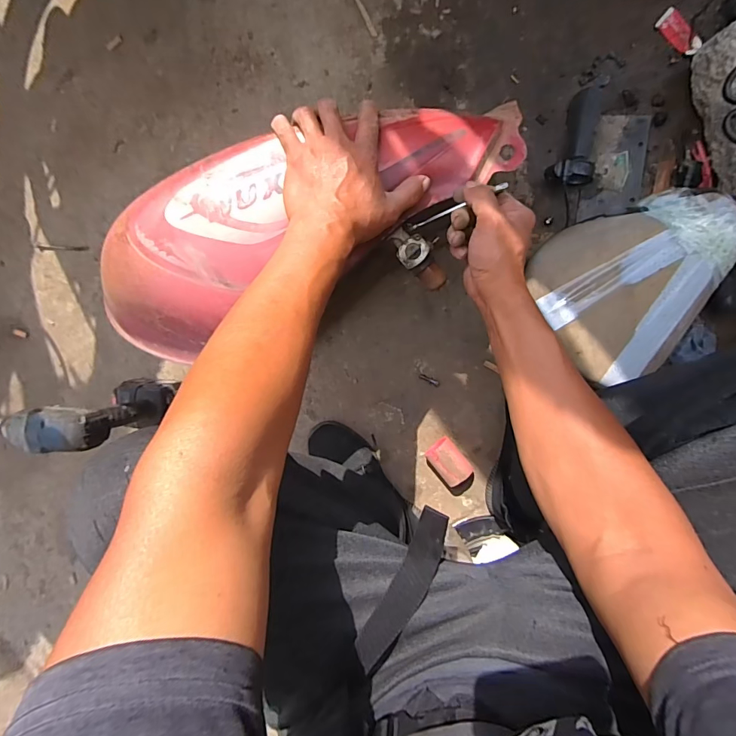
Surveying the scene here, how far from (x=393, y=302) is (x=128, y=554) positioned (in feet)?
1.758

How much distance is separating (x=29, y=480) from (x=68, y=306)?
356mm

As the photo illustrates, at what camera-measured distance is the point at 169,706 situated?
164mm

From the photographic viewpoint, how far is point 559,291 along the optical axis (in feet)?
1.698

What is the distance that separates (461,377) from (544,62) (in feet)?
1.586

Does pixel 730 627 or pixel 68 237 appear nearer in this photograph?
pixel 730 627

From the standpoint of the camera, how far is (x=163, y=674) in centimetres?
16.8

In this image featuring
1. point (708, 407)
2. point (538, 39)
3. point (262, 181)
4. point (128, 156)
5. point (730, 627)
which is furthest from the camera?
point (128, 156)

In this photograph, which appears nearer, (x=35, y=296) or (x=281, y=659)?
(x=281, y=659)

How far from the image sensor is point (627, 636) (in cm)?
27.0

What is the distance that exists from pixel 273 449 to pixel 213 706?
4.98 inches

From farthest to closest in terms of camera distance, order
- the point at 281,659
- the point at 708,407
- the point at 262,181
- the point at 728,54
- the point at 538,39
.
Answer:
the point at 538,39
the point at 728,54
the point at 262,181
the point at 281,659
the point at 708,407

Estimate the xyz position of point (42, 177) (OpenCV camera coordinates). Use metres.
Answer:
(-0.557, -0.329, 0.750)

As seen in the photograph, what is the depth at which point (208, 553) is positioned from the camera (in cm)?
20.2

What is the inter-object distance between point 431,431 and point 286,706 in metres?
0.405

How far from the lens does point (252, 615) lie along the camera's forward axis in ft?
0.663

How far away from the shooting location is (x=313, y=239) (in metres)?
0.360

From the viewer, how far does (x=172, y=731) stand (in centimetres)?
16.0

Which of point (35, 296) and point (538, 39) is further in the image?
point (35, 296)

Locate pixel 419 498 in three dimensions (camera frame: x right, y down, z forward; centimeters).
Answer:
(8.8, 21.6, 70.3)

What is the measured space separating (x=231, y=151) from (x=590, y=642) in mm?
544

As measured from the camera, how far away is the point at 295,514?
1.199ft

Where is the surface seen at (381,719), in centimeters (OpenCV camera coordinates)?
(1.2, 28.1, 34.6)
